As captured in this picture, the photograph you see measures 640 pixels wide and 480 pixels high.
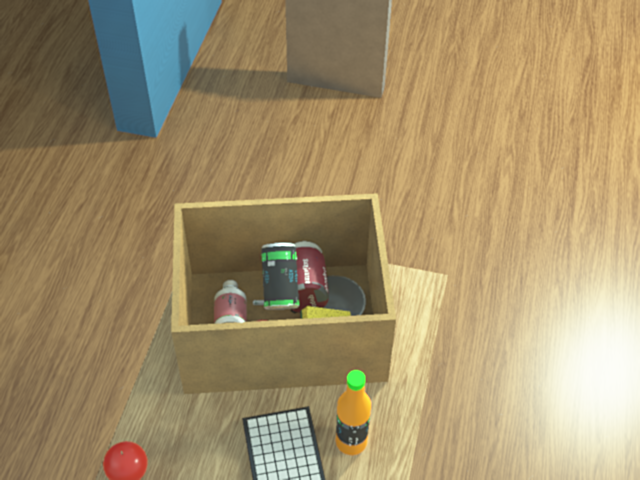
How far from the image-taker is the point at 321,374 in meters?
1.832

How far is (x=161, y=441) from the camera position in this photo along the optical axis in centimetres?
178.9

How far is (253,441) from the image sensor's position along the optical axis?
1.772 meters

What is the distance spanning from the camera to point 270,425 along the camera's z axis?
5.883 feet

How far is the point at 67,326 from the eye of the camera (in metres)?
2.842

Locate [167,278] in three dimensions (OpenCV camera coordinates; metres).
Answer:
(-0.473, 0.120, 2.956)

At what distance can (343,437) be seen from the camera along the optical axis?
1.730 meters

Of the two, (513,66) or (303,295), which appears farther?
(513,66)

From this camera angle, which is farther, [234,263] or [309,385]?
[234,263]

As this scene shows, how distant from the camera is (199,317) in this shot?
1.961m

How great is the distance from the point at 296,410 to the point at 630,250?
5.352 ft

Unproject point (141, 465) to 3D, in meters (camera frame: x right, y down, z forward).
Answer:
(-0.319, 0.403, 1.701)

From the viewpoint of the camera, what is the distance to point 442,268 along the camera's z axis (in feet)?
9.810

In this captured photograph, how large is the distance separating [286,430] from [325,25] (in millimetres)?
1845

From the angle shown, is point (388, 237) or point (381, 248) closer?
point (381, 248)

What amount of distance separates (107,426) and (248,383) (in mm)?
948

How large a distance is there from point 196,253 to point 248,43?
185.5cm
